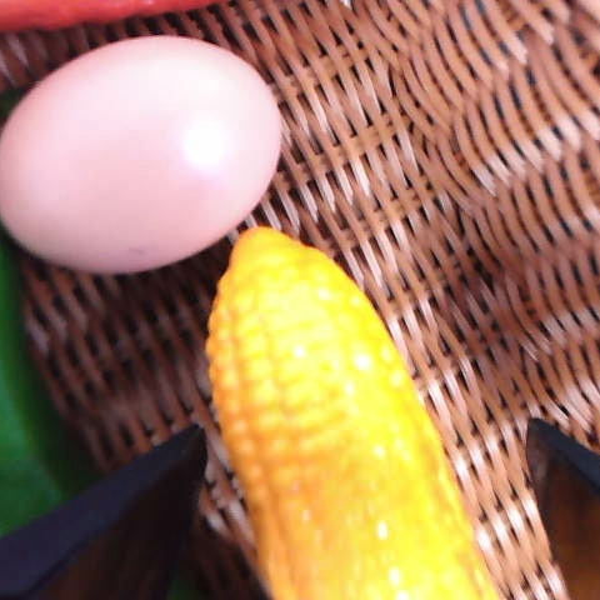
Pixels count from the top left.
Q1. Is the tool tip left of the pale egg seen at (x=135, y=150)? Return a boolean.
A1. False

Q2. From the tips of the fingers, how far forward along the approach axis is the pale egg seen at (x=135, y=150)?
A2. Approx. 0.7 cm.

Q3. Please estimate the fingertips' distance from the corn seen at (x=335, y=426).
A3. Approx. 1.9 cm.

